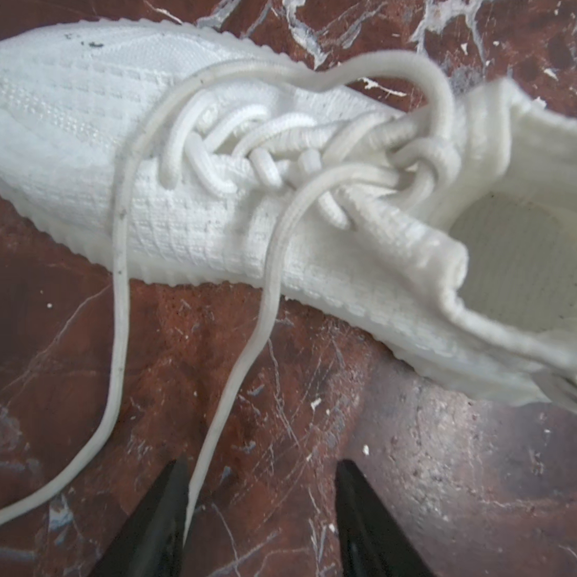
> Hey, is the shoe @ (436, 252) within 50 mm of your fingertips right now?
No.
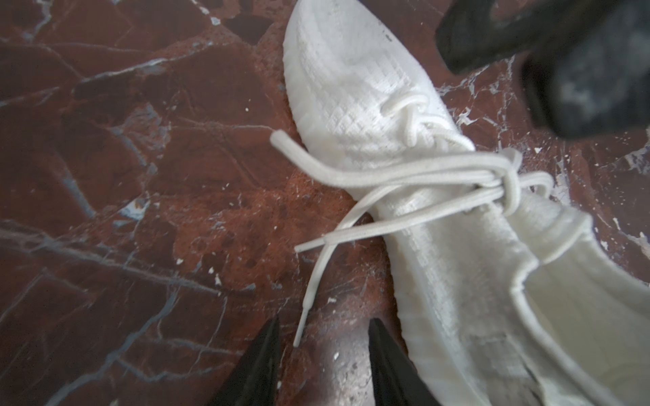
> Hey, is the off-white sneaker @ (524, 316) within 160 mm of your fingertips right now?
Yes.
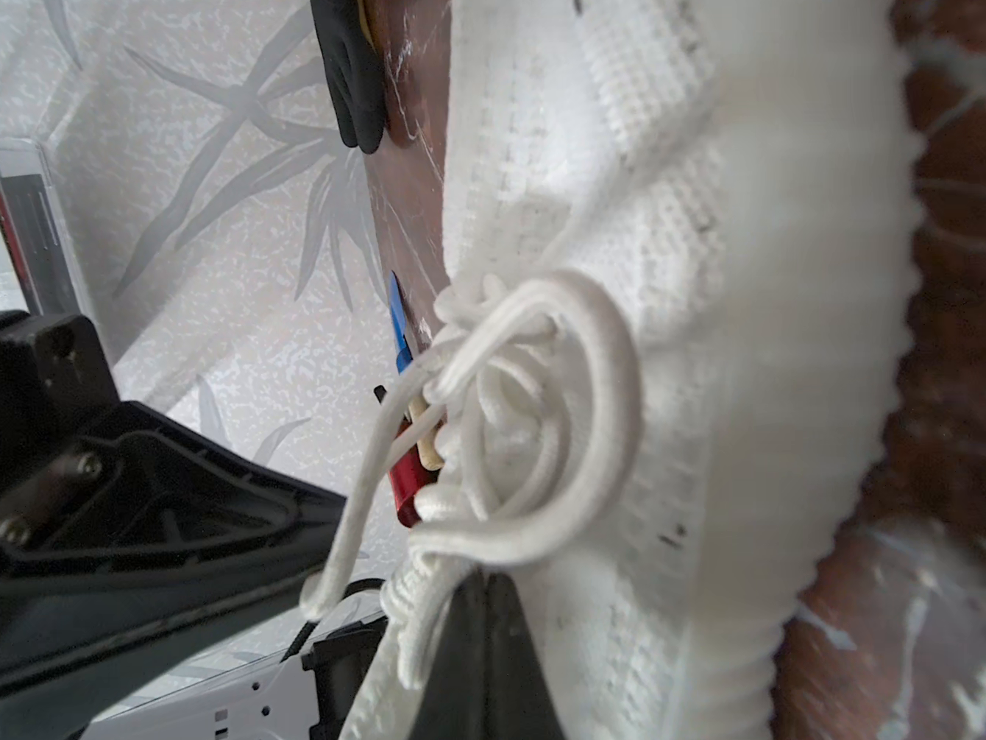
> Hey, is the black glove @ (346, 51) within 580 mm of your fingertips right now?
Yes.
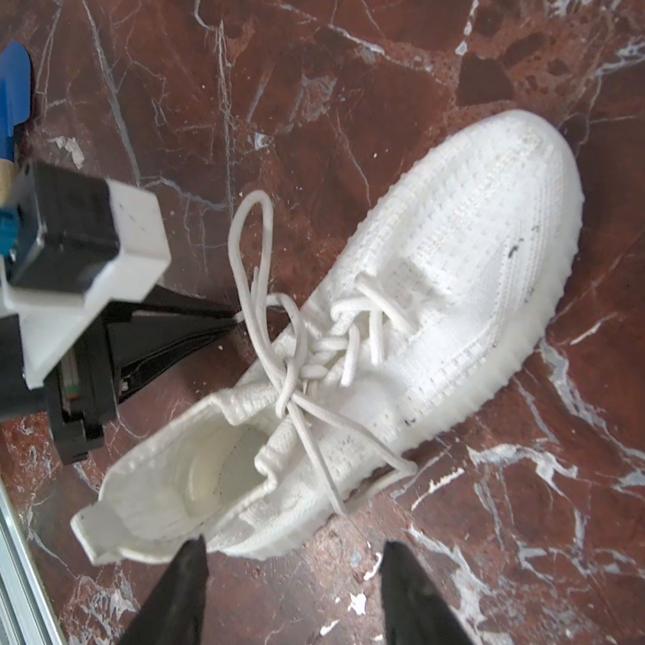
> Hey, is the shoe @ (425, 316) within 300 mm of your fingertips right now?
Yes.
